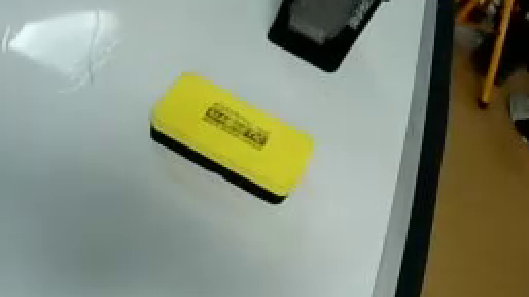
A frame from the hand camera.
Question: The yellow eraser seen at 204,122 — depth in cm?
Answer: About 29.1 cm

